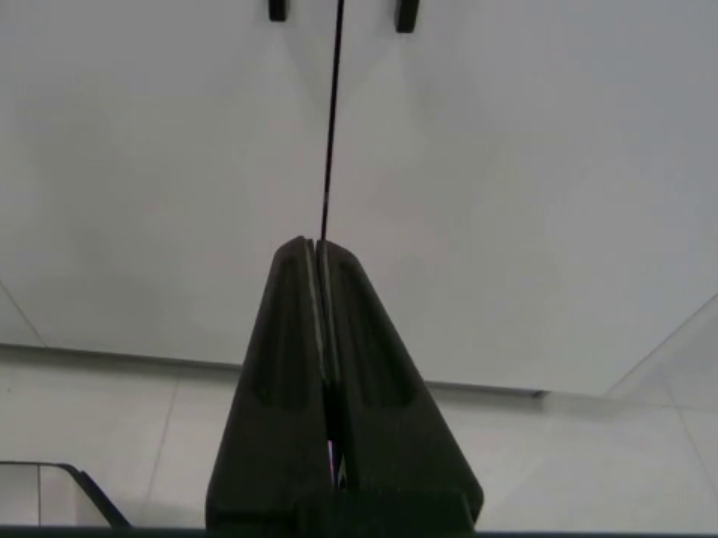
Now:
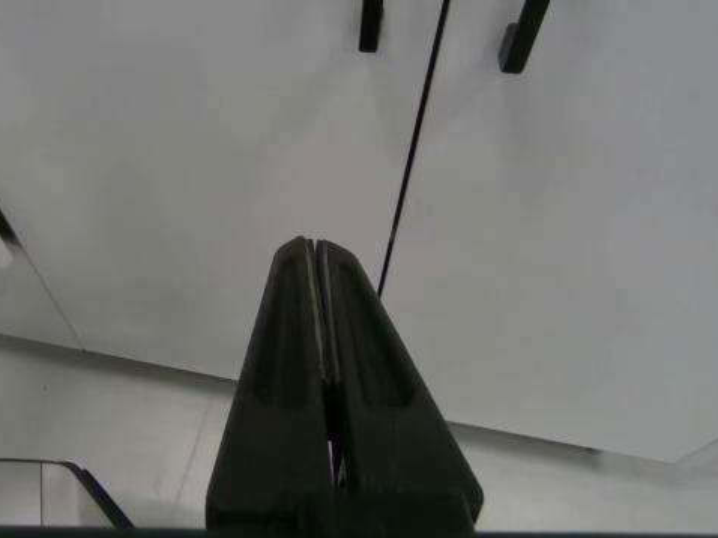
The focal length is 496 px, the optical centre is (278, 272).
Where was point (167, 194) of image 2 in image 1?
[110, 177]
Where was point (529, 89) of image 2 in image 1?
[425, 50]
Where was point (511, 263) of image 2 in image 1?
[436, 217]
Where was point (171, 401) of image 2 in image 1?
[138, 391]
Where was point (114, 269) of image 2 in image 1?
[67, 259]
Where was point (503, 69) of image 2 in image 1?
[398, 29]
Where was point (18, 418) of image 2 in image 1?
out of view
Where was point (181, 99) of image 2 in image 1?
[113, 82]
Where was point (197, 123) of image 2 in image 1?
[131, 104]
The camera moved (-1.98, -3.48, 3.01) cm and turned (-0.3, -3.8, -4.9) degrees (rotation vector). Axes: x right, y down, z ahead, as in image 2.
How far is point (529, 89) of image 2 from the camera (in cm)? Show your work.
Same point in image 1: (425, 50)
Lens distortion: small
Without the rotation = (425, 50) rotated by (0.3, 3.8, 4.9) degrees = (481, 57)
Shift in x = 481 − 529 = -48 px
Pixels from centre = 481 − 278 = 203 px
Depth = (focal length × move right − pixels from centre × move ahead) ÷ shift = (496 × (-1.98) − 203 × 3.01) ÷ (-48) = (-982.08 − 611.03) ÷ (-48) = -1593.11 ÷ (-48) = 33.2 cm
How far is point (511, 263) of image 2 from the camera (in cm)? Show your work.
Same point in image 1: (436, 217)
Lens distortion: small
Without the rotation = (436, 217) rotated by (0.3, 3.8, 4.9) degrees = (478, 228)
Shift in y = 228 − 263 = -35 px
Pixels from centre = 228 − 272 = -44 px
Depth = (focal length × move down − pixels from centre × move ahead) ÷ shift = (496 × (-3.48) − (-44) × 3.01) ÷ (-35) = (-1726.08 − (-132.44)) ÷ (-35) = -1593.64 ÷ (-35) = 45.5 cm
